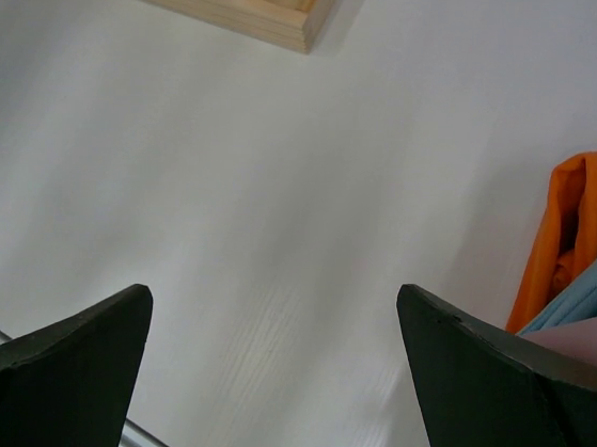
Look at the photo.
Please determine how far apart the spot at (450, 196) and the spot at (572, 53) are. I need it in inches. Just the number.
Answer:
8.0
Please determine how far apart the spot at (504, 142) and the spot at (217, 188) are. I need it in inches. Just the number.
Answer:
12.0
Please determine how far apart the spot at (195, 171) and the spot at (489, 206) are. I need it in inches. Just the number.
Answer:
12.3
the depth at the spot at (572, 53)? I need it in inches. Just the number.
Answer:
17.7
